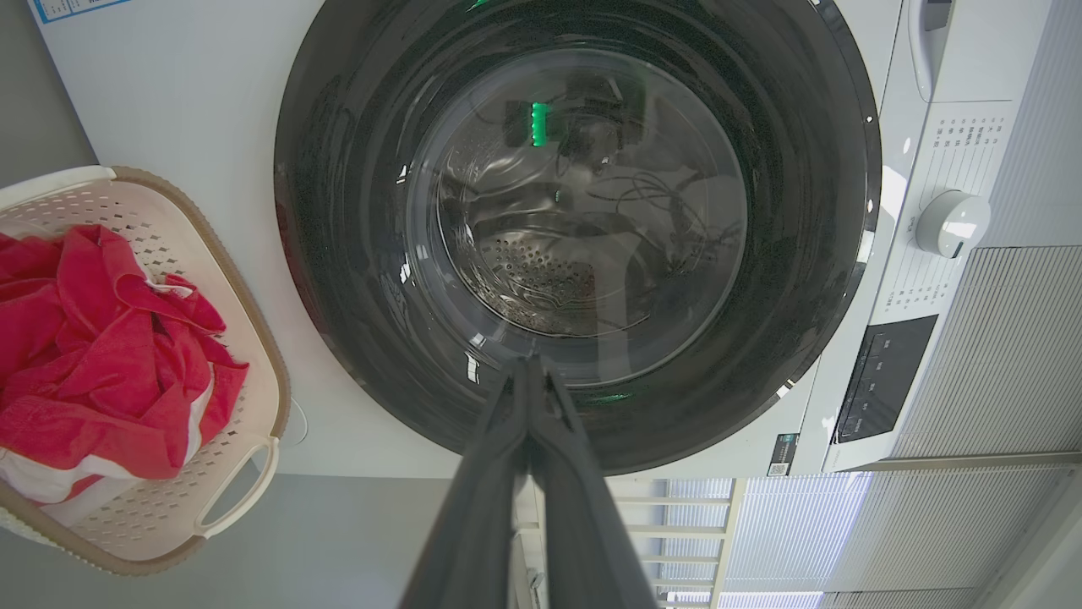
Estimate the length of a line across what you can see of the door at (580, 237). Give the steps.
Real span: about 41.8 cm
Edge pixels: (292, 237), (860, 237)
Apparent span = 860 - 292 = 568 px
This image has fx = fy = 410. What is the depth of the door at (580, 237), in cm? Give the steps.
Distance from the camera = focal length * real span / apparent span = 410 * 41.8 / 568 = 30.2 cm
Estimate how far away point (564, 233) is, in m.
0.357
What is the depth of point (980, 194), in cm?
29.4
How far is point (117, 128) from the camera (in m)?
0.324
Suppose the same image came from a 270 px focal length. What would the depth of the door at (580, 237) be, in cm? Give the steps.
Distance from the camera = focal length * real span / apparent span = 270 * 41.8 / 568 = 19.9 cm
